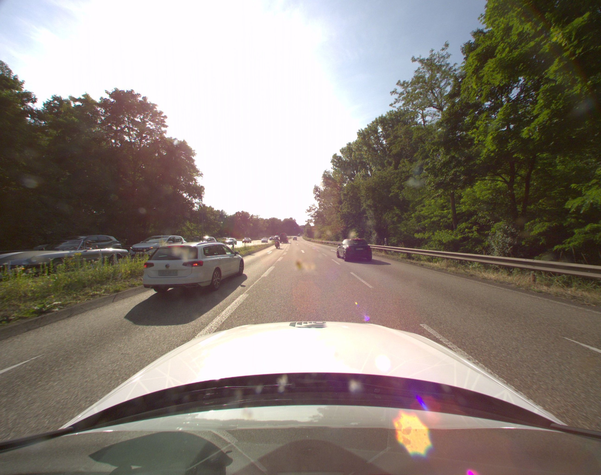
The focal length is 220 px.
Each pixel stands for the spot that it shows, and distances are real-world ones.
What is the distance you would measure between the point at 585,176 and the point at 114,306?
89.6ft

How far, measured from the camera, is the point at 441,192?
12.3m

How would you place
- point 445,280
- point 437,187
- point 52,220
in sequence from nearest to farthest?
point 445,280 < point 437,187 < point 52,220

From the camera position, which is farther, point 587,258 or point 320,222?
point 320,222

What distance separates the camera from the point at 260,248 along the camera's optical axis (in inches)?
1208

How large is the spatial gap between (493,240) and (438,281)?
5880 mm

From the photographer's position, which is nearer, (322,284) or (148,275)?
(148,275)

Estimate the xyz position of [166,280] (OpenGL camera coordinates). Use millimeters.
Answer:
(-3196, -1008, -5202)

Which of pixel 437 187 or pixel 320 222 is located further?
pixel 320 222

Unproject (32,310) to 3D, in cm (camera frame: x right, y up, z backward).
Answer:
(-538, -146, -445)

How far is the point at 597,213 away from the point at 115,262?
23.8 m

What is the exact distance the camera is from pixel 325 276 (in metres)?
8.92

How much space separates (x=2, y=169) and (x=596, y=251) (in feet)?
129

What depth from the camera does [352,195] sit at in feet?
111

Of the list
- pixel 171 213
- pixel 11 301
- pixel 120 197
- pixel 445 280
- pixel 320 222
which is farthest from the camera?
pixel 320 222

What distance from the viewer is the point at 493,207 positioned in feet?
37.3

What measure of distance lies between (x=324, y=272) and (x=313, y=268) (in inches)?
55.8

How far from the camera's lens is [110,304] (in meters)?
5.51

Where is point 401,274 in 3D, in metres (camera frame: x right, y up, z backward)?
(3.94, -1.52, -9.10)

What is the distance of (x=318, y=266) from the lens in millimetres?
11753

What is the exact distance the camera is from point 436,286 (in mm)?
6724

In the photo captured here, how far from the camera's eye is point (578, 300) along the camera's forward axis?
500 centimetres

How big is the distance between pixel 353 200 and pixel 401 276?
26516 mm
